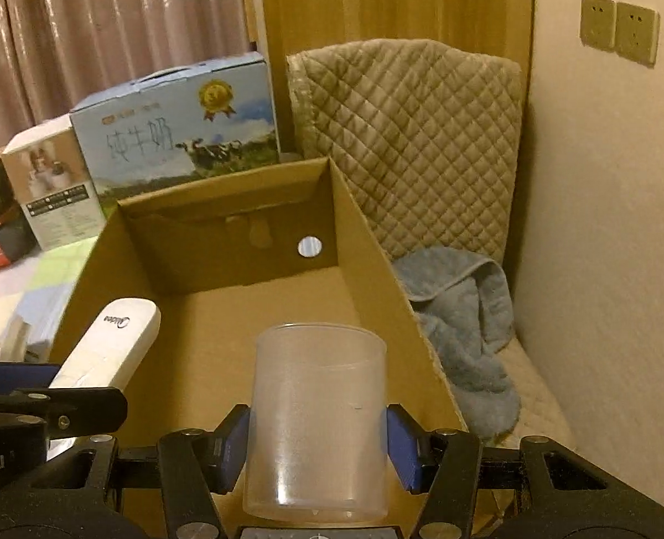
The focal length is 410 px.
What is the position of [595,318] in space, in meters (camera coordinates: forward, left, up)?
(0.646, -0.483, -0.076)

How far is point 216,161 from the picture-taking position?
0.55 m

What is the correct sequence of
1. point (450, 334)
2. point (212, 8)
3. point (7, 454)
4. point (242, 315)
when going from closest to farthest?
point (7, 454) < point (242, 315) < point (450, 334) < point (212, 8)

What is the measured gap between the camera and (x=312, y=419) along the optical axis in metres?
0.12

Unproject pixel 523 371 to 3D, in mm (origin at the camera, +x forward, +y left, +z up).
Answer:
(705, -364, -185)

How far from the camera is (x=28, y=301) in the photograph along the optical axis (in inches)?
17.99

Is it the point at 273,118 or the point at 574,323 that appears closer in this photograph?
the point at 273,118

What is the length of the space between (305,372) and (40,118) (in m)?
1.60

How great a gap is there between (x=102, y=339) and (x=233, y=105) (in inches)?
16.76

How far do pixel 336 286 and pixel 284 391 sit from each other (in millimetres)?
305

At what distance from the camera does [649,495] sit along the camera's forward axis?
472 mm

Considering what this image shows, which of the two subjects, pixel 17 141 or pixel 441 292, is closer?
pixel 17 141

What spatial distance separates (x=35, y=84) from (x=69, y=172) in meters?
1.06

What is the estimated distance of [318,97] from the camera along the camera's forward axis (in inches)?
24.28

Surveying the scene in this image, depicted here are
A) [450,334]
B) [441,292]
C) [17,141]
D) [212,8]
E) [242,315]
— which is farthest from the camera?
[212,8]

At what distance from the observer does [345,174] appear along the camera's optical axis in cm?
68.2

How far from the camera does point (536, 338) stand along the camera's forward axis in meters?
0.85

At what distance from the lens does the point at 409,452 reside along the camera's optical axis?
100 millimetres

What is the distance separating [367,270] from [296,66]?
0.43m

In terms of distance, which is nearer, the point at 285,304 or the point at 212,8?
the point at 285,304

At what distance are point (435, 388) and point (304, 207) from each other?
26.0 centimetres

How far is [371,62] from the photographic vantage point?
612 mm

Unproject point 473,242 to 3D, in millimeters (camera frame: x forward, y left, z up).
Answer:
(792, -280, 57)
